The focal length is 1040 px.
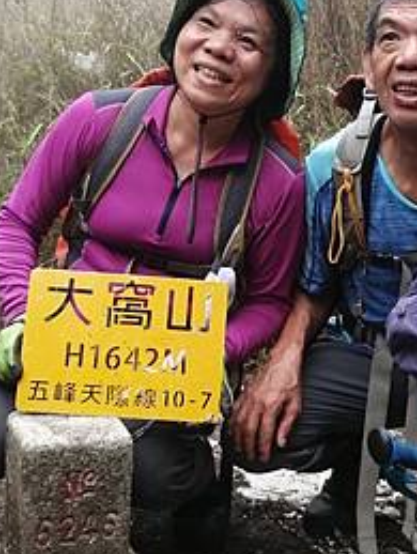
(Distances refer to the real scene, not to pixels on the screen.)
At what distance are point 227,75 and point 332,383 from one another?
2.39 feet

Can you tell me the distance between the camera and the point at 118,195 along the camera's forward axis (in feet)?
7.26

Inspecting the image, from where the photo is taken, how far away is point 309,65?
4.25m

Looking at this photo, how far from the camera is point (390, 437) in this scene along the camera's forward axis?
2079 millimetres

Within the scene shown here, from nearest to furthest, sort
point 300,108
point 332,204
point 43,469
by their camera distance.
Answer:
point 43,469 → point 332,204 → point 300,108

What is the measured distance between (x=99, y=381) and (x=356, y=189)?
0.67 meters

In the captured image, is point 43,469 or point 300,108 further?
point 300,108

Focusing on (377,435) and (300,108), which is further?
(300,108)

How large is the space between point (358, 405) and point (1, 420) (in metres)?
0.77

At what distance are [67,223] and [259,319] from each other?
48 centimetres

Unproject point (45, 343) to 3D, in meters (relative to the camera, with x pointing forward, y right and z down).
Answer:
(1.99, -0.30, 0.12)

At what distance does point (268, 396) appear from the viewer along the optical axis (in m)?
2.26

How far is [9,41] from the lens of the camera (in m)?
5.70

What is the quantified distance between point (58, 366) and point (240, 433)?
1.59 ft

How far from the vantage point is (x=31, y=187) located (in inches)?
89.1

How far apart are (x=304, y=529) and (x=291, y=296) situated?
1.99 feet

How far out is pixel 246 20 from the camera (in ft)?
6.96

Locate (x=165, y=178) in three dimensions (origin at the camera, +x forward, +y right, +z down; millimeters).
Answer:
(2207, -90, -209)

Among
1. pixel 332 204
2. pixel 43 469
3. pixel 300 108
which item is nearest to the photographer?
pixel 43 469

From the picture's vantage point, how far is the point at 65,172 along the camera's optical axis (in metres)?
2.25

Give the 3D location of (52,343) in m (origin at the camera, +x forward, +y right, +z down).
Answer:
(1.99, -0.29, 0.12)

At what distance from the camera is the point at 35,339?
198 cm

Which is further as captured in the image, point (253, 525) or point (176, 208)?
point (253, 525)
